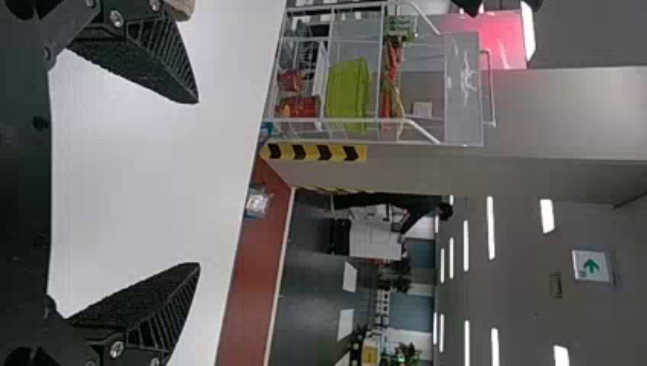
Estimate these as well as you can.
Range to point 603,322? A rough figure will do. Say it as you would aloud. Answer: two hundred sixty-eight centimetres
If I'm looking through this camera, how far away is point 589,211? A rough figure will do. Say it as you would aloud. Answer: two hundred ninety-two centimetres
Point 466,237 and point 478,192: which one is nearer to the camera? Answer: point 478,192
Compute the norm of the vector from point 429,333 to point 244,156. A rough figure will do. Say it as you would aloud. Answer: one thousand twenty-one centimetres
